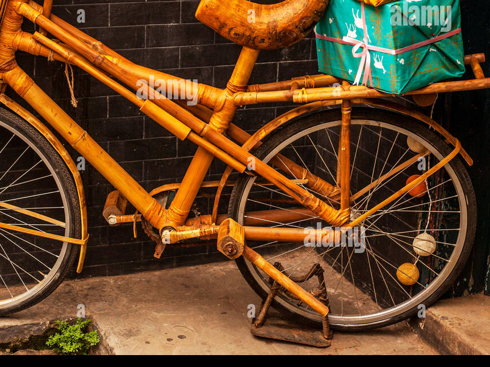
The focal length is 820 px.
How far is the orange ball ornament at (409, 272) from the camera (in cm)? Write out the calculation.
Endpoints: (395, 274), (419, 274)
Actual size ≈ 10.8 cm
Apparent size = 419 − 395 = 24 px
Depth = focal length × actual size ÷ apparent size = 820 × 10.8 ÷ 24 = 369.0 cm
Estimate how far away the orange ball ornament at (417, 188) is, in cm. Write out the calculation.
Endpoints: (416, 174), (416, 197)
Actual size ≈ 10.5 cm
Apparent size = 197 − 174 = 23 px
Depth = focal length × actual size ÷ apparent size = 820 × 10.5 ÷ 23 = 374.3 cm
